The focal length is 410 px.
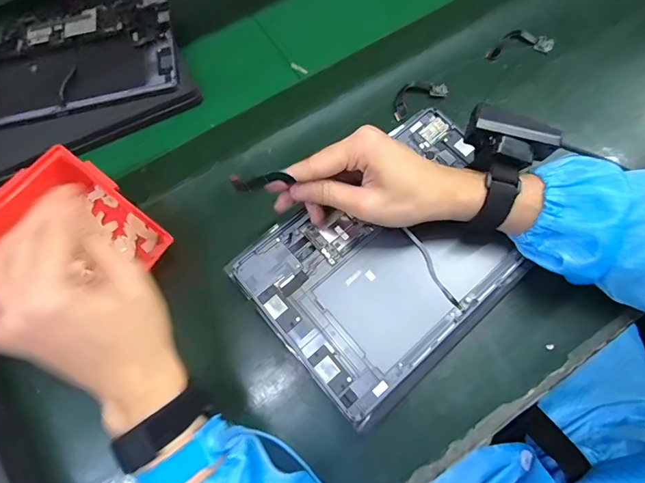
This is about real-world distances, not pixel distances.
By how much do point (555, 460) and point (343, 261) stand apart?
0.963ft

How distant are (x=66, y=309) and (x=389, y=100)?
360 millimetres

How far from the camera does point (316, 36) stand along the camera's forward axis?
644 millimetres

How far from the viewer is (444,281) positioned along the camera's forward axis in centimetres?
35.9

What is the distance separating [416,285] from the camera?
36.2 cm

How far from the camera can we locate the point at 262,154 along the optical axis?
0.437 m

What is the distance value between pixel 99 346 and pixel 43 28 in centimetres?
45.8

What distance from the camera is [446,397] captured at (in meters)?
0.348

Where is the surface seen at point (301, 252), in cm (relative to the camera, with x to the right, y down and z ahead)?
(-1.9, 0.9, 37.4)

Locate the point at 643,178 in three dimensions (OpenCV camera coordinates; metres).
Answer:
(0.245, -0.048, 0.303)

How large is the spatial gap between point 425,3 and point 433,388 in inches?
21.47

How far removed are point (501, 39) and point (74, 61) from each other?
49.4cm

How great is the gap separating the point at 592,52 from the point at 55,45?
2.565 feet

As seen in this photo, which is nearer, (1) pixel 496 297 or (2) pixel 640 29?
(1) pixel 496 297

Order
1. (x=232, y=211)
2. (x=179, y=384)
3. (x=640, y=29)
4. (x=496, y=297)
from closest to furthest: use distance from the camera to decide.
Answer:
(x=179, y=384), (x=496, y=297), (x=232, y=211), (x=640, y=29)

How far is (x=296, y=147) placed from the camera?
1.467 feet

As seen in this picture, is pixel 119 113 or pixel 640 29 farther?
pixel 640 29

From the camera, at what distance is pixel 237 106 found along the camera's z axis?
47.8cm

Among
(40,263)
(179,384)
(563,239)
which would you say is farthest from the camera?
(563,239)

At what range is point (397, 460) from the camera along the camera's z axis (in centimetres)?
33.4

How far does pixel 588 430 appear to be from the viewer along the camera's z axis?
450 mm

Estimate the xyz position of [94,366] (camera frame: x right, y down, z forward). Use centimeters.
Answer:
(-13.7, 7.5, 25.9)

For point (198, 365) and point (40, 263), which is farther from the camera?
point (198, 365)
